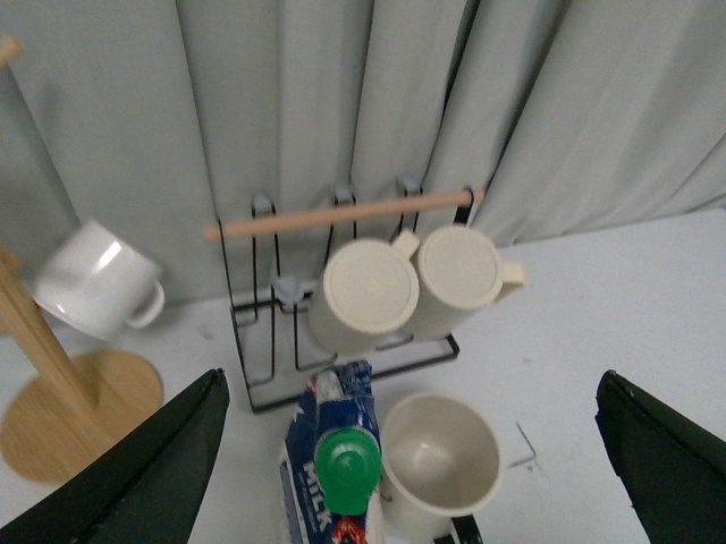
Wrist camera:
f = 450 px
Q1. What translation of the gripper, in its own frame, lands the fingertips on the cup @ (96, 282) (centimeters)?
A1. left 19.9, then down 9.4, then forward 20.0

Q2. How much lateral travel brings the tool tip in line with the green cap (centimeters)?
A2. left 1.5

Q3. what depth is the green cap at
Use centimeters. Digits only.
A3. 20.2

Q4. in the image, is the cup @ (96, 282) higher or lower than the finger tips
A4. higher

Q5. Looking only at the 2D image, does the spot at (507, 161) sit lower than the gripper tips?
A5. no

